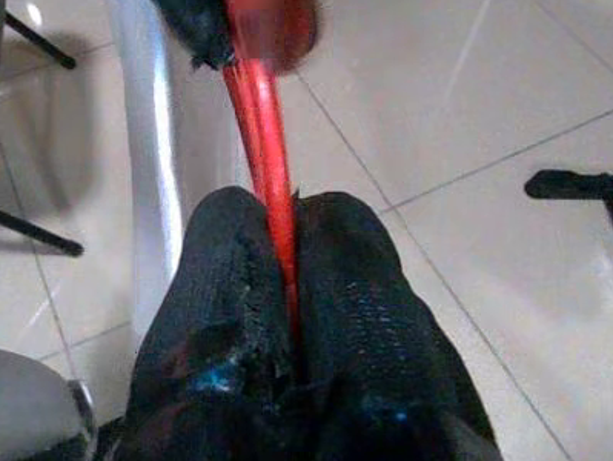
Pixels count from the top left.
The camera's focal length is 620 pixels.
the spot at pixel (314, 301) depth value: 0.071 metres.
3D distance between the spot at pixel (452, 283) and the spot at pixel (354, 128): 0.324 metres.
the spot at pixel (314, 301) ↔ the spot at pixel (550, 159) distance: 1.142 metres.
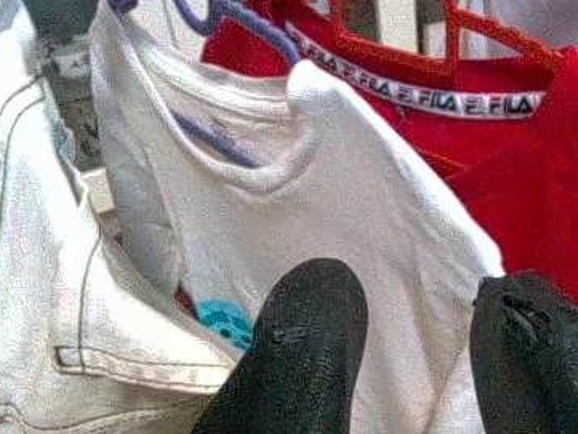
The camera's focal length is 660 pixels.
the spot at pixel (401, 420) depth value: 0.283 metres.
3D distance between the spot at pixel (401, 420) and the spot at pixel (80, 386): 0.134 metres.
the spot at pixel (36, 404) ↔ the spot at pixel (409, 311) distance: 0.143 metres.
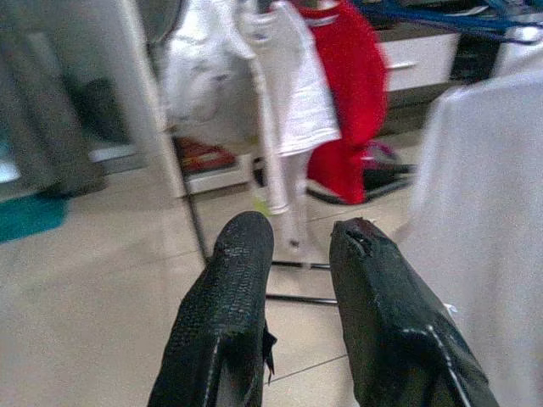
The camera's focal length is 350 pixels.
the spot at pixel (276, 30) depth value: 0.640 metres.
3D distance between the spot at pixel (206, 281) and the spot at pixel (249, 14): 0.746 metres.
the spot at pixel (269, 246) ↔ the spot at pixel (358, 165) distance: 0.665 metres.
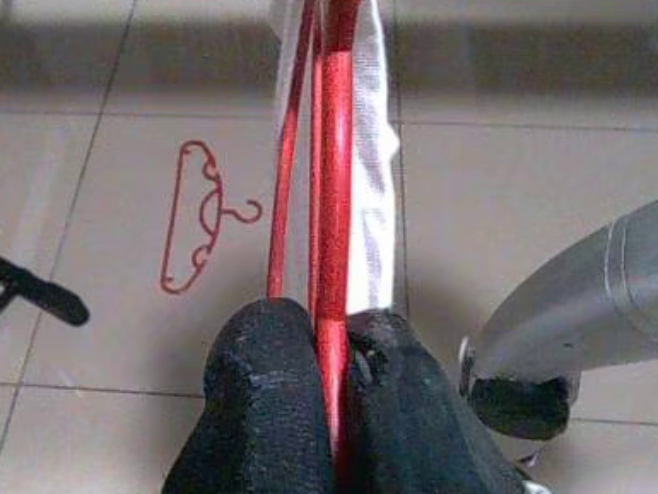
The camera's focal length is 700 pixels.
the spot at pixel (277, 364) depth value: 0.073 metres.
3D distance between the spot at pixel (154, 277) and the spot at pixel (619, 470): 0.715 metres.
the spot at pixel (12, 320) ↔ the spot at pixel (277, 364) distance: 1.064 metres.
